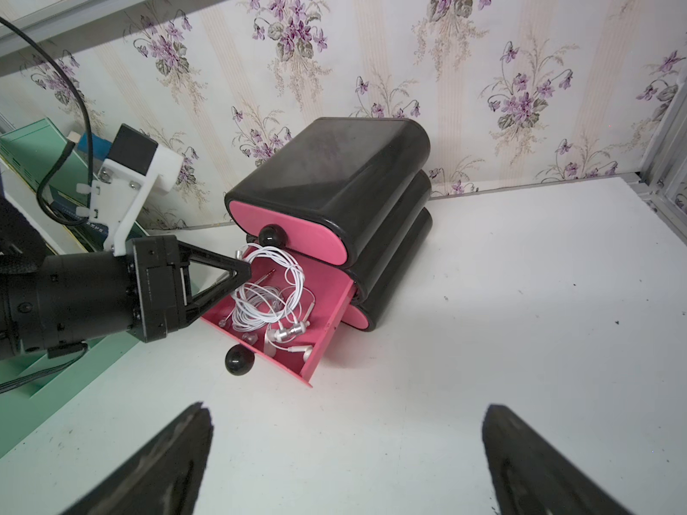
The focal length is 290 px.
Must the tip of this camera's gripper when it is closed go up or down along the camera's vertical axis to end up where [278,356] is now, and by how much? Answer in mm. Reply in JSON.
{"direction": "down", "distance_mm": 48}

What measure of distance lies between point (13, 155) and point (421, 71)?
713mm

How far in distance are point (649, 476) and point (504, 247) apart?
0.264 meters

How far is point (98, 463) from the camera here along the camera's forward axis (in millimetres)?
352

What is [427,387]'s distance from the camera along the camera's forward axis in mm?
326

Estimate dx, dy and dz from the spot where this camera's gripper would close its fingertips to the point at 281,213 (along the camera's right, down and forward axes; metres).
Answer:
(-0.064, -0.093, 0.203)

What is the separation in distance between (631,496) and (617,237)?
298 mm

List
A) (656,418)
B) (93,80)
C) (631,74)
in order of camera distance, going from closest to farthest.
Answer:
(656,418)
(631,74)
(93,80)

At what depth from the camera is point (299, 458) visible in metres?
0.307

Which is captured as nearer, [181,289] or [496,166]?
[181,289]

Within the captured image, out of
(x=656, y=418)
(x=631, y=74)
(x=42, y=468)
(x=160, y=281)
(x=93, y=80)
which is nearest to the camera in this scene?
(x=160, y=281)

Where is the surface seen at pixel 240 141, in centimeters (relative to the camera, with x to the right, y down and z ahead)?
(-20.1, -21.0, 55.8)

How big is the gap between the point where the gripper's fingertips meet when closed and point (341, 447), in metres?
0.249

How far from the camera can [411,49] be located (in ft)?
1.418

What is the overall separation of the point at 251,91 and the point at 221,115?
77mm

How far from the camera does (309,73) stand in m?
0.468

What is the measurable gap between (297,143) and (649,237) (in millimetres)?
481

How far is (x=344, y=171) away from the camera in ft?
1.025

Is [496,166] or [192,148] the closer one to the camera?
[496,166]

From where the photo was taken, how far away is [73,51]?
0.488 meters

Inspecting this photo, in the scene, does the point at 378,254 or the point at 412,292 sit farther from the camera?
the point at 412,292

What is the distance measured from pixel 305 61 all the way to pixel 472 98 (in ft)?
0.892

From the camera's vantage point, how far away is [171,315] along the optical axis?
21.5 centimetres

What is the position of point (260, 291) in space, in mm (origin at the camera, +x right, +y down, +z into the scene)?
(-106, 40, 369)

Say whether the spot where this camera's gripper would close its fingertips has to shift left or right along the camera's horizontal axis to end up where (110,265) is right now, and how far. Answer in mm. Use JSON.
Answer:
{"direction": "left", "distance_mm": 165}

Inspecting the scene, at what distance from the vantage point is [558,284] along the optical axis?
0.371m

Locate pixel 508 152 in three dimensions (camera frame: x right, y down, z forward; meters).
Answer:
(0.288, -0.172, 0.509)
